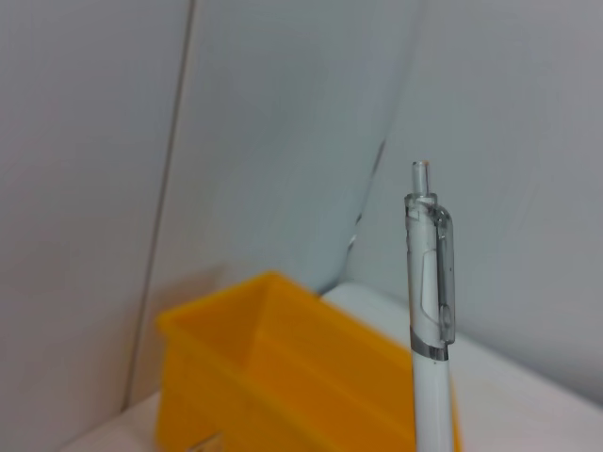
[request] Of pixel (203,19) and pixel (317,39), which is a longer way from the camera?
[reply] pixel (317,39)
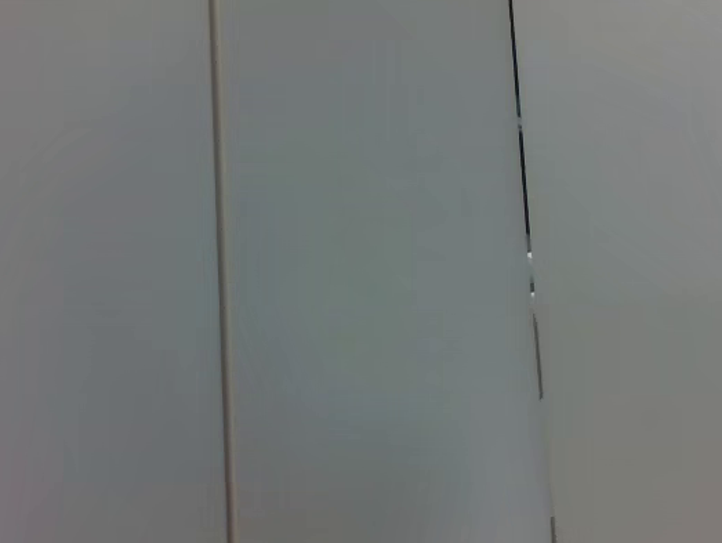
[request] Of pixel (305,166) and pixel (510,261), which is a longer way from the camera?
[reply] pixel (510,261)
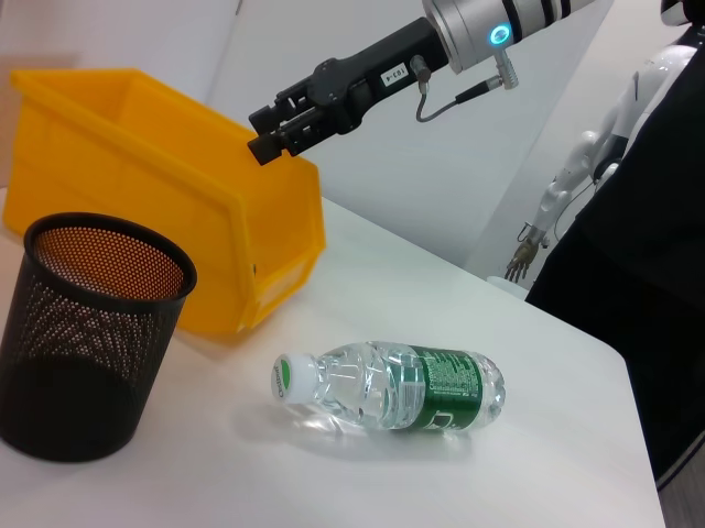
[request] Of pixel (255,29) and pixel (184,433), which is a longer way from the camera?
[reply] pixel (255,29)
